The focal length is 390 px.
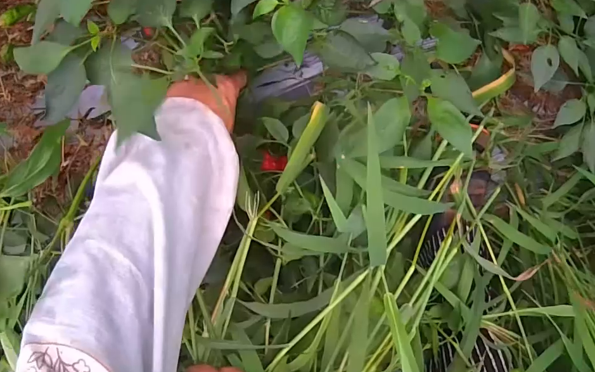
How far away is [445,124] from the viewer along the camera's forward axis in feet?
0.88

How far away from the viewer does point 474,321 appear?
1.137 feet

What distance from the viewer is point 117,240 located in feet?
0.70

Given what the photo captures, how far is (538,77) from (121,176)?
36.7 centimetres

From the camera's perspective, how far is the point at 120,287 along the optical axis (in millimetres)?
195

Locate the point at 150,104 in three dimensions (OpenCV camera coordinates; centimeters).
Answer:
(-10.2, -5.8, 25.1)

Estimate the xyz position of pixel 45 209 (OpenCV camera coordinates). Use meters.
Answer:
(-0.407, 0.024, 0.528)

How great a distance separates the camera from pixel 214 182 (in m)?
0.32

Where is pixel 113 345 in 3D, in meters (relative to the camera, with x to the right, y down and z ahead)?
(-0.095, 0.076, 0.168)

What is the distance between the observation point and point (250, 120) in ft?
1.44

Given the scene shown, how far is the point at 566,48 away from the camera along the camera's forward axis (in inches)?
11.07

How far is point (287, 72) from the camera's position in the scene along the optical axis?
466 millimetres

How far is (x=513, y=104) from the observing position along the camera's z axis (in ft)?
1.54
